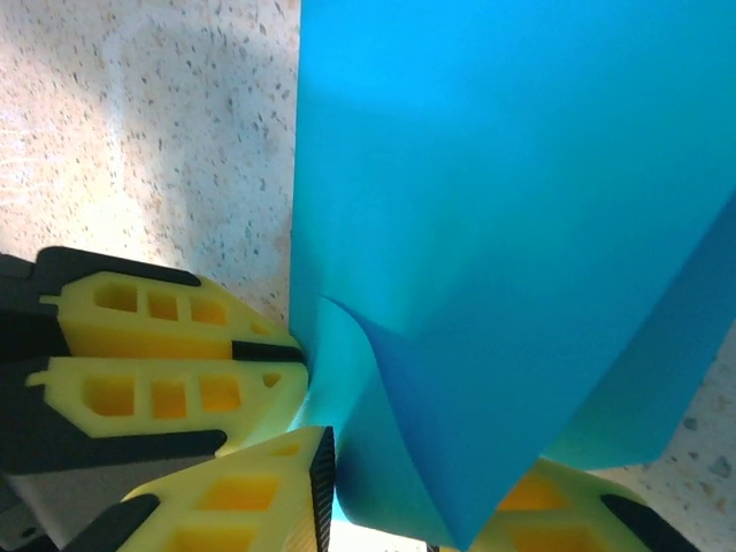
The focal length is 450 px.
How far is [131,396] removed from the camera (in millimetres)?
98

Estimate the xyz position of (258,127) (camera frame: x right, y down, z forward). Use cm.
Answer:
(-3.1, -4.2, 12.4)

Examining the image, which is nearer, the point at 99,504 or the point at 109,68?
the point at 99,504

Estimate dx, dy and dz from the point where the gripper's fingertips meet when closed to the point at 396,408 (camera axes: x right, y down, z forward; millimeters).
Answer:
(4, -8, 2)

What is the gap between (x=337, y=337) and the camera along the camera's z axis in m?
0.117

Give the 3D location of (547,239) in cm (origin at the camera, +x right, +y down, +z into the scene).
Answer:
(3.0, -0.7, 7.5)

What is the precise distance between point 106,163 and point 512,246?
0.190 meters

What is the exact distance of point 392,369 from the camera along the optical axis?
0.330ft

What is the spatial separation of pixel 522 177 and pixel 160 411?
0.290 feet

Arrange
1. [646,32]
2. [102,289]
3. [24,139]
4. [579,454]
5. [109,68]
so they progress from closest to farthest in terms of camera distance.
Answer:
1. [646,32]
2. [579,454]
3. [102,289]
4. [109,68]
5. [24,139]

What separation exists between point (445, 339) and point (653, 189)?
4.6 cm

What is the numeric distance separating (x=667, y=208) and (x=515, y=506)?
0.050m

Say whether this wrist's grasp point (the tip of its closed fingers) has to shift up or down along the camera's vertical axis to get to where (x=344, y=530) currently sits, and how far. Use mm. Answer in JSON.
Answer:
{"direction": "down", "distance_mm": 48}

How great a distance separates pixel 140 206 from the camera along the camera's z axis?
185 mm

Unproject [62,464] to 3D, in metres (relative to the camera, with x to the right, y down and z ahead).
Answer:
(-0.054, 0.032, 0.078)

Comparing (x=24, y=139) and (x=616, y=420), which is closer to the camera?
(x=616, y=420)

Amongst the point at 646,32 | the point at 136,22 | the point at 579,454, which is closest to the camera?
the point at 646,32

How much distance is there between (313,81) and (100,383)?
0.082 meters

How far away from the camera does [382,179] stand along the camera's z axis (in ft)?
0.318

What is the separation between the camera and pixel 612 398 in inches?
3.01

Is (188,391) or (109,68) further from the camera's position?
(109,68)

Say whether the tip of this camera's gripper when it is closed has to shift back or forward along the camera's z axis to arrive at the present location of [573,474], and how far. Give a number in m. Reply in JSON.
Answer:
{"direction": "back", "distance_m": 0.026}

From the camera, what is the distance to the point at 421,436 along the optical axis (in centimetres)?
8.6

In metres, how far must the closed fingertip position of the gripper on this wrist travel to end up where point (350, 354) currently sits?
0.026

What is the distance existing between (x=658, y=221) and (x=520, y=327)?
2.8 centimetres

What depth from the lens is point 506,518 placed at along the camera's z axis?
57 mm

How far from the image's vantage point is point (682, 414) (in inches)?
2.88
